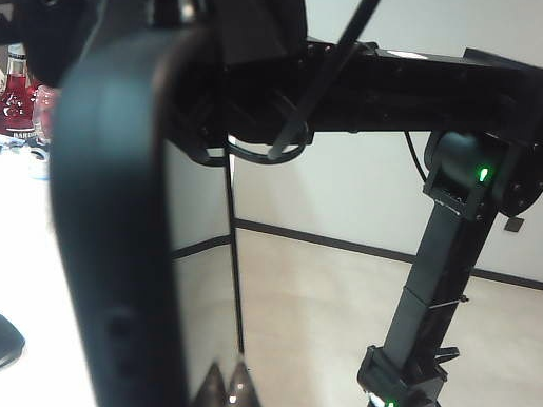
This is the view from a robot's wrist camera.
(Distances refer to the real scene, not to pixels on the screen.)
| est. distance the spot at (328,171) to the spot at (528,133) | 7.0 ft. |
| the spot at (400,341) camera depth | 1.6 ft. |
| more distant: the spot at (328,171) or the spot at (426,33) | The spot at (328,171). |
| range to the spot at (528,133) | 1.1 ft. |
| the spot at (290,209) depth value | 8.4 ft. |
